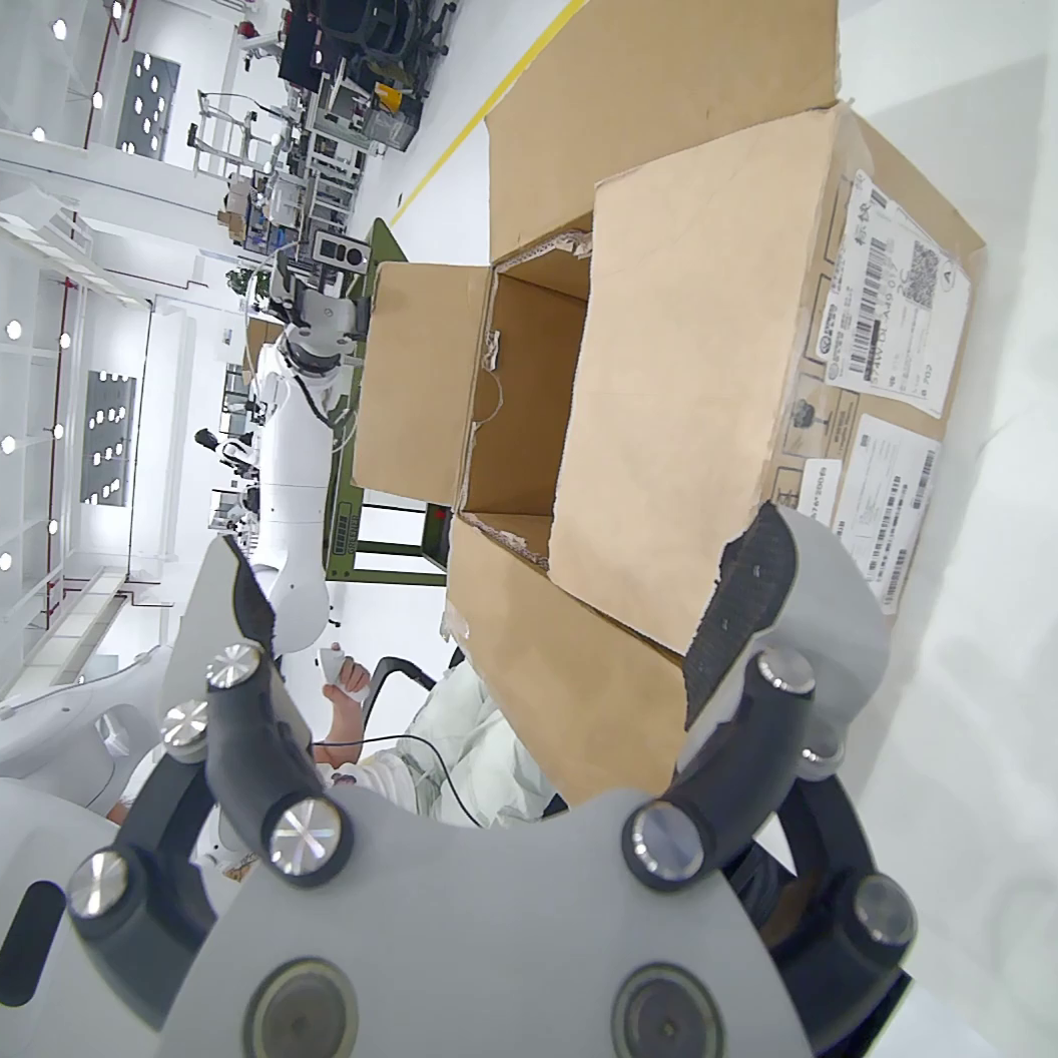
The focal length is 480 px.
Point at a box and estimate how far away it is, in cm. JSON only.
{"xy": [590, 347], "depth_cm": 28.6}
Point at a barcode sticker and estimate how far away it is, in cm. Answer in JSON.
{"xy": [898, 299], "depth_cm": 20.6}
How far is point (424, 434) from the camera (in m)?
0.459
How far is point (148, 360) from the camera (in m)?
5.981
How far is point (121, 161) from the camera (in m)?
4.758
